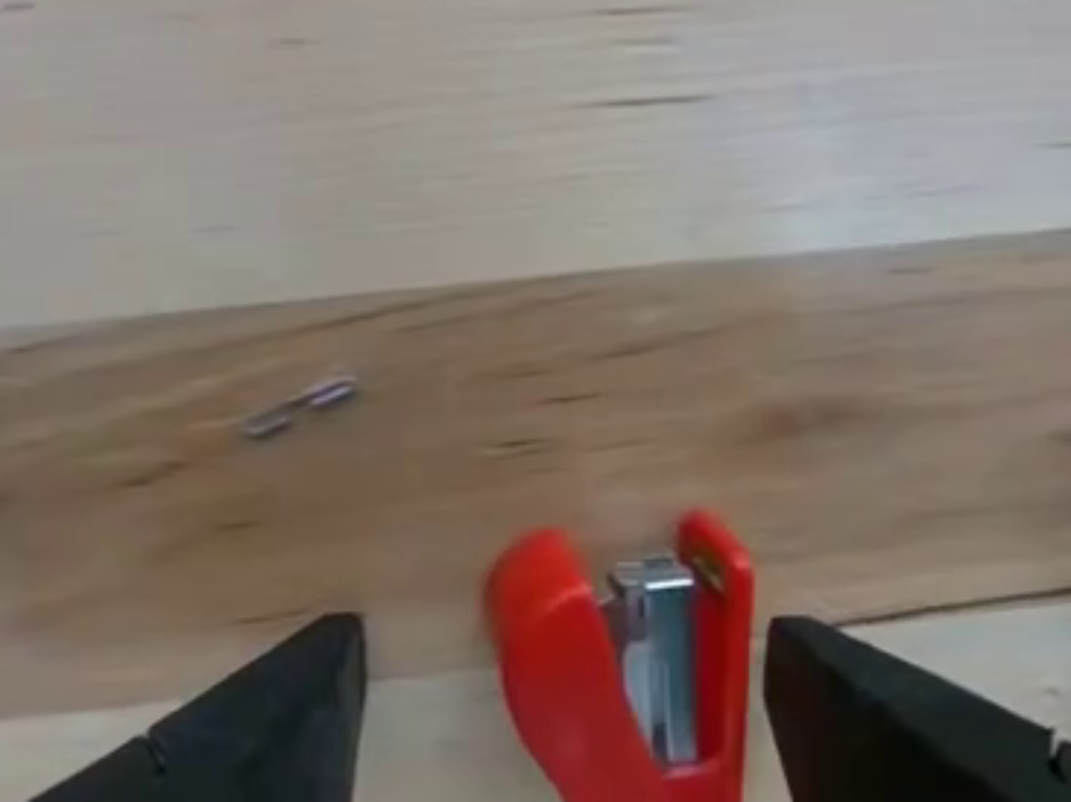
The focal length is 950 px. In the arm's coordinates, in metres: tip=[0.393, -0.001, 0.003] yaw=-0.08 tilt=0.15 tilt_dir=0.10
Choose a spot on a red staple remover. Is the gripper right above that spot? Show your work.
Red staple remover: at (630, 692)
Spot straight below the gripper: (562, 662)
Gap right in the image ≈ 0.003 m
Gap up in the image ≈ 0.004 m
Image right, in the arm's axes = (cos(yaw), sin(yaw)) = (cos(-0.08), sin(-0.08)) = (0.997, -0.080)
Image up, in the arm's axes = (-sin(yaw), cos(yaw)) = (0.080, 0.997)
Move = gap right × image right + gap up × image up = 0.003 × (0.997, -0.080) + 0.004 × (0.080, 0.997) = (0.003, 0.004) m
New position = tip + move = (0.393, -0.001) + (0.003, 0.004) = (0.396, 0.003) m
Distance to move = √(0.003² + 0.004²) = 0.005 m
Lined up (within 0.02 m)? 0.005 < 0.02, so yes
